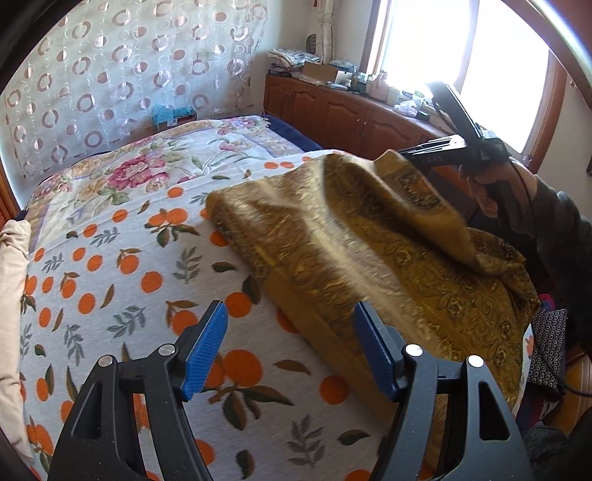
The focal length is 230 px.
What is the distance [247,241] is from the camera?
17.2cm

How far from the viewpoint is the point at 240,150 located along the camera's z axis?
876 mm

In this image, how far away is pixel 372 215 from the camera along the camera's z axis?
0.749ft

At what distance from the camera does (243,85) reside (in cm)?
154.2

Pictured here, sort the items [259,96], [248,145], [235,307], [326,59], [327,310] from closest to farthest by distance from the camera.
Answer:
[327,310], [235,307], [248,145], [326,59], [259,96]

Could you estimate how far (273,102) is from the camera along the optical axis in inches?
67.37

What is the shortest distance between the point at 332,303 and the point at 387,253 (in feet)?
0.30

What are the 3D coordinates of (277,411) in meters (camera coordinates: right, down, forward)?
(-0.008, 0.099, 0.112)

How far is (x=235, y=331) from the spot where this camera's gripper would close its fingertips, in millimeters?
45

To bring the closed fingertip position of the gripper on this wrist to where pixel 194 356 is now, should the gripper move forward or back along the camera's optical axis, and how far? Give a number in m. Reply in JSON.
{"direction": "back", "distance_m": 0.059}

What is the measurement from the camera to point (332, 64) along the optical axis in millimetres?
1378

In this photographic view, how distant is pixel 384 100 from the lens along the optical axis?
1251mm

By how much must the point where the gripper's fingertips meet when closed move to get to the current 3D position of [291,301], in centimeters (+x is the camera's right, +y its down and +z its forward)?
(0.1, 0.1, 1.8)

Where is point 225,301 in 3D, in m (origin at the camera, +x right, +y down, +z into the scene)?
(-0.048, 0.039, 0.158)

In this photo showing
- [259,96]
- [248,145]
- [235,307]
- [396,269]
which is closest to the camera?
[235,307]

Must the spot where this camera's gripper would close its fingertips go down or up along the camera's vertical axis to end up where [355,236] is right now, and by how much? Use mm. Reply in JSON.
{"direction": "up", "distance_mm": 45}

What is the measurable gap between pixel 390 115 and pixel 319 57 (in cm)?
96.3

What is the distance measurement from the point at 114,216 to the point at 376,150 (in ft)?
4.53

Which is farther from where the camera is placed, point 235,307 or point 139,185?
point 139,185

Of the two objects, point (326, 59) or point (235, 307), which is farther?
point (326, 59)

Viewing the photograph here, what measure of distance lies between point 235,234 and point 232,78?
1918 millimetres

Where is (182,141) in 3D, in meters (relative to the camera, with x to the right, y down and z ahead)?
(-0.502, -0.498, 0.894)

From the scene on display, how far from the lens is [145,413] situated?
0.302 feet

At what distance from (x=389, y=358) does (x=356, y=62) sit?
206.7 centimetres

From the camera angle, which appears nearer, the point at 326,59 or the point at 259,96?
the point at 326,59

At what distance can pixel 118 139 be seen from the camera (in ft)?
3.97

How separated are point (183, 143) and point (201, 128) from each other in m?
0.19
